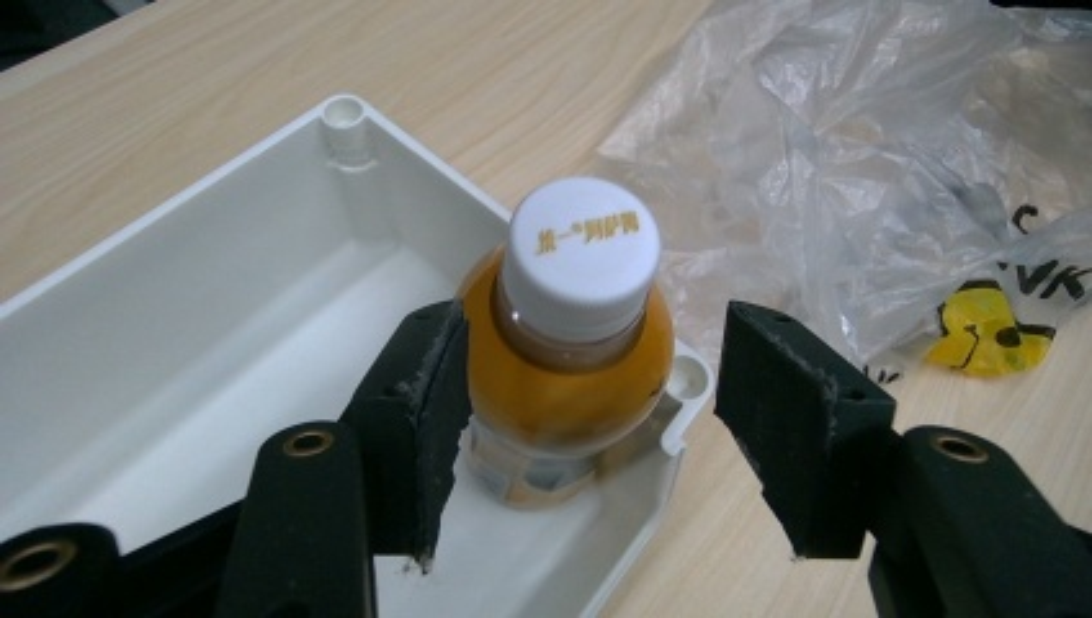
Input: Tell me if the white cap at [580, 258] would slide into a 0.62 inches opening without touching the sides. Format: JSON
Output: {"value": false}
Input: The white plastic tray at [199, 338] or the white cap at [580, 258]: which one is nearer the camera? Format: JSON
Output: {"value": "white cap"}
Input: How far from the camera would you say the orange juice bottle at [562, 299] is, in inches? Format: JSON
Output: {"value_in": 4.0}
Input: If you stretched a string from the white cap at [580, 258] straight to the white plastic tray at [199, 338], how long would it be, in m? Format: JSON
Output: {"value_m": 0.217}
